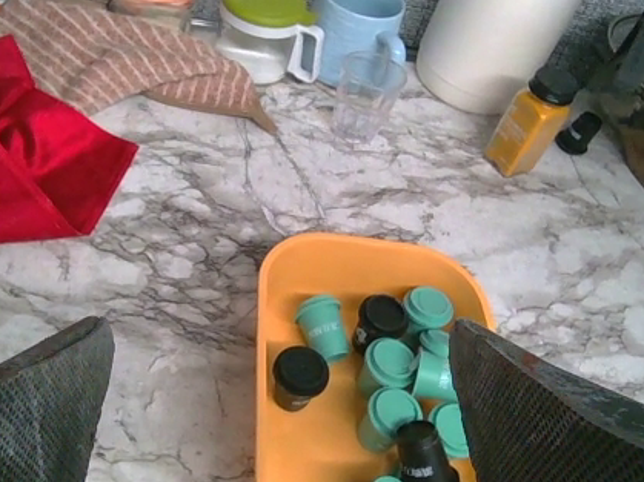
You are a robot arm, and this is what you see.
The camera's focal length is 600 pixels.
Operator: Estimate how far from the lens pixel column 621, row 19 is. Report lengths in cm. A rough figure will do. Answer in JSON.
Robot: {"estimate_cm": 77}
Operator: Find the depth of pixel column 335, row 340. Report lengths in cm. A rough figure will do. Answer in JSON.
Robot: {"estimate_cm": 42}
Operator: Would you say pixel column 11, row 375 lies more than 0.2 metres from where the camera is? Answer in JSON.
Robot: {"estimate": false}
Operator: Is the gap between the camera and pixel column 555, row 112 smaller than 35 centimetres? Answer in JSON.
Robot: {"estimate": false}
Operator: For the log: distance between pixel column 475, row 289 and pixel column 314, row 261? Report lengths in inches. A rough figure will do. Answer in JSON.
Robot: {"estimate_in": 5}
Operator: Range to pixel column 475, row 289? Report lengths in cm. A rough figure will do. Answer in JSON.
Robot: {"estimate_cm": 43}
